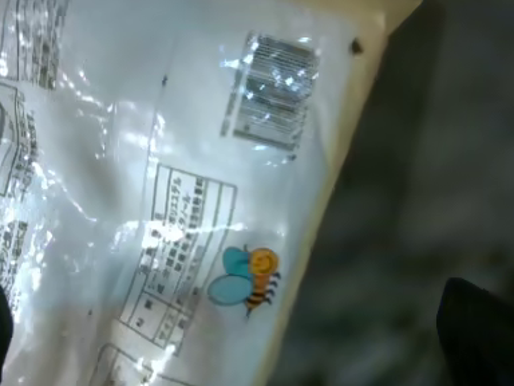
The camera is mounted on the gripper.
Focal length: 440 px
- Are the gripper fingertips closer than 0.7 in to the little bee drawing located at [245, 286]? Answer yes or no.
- Yes
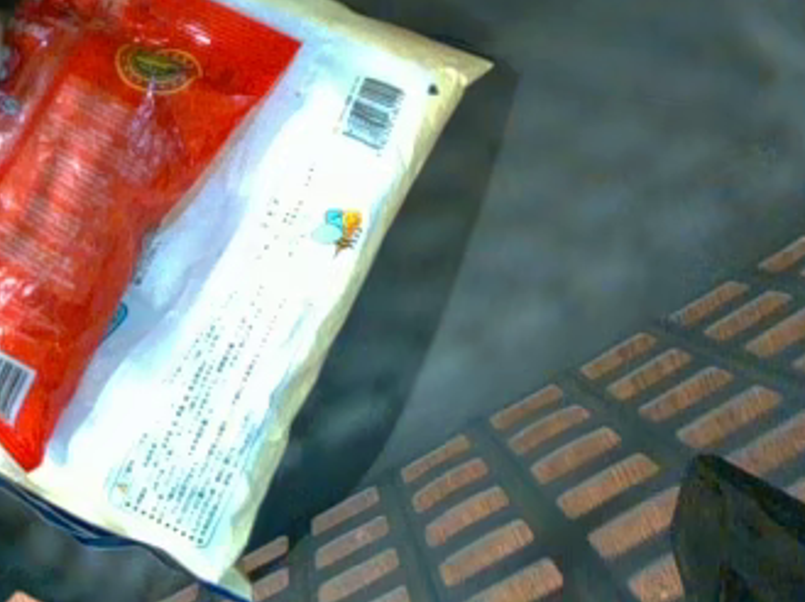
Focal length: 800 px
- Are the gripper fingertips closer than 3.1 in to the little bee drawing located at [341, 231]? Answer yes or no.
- No
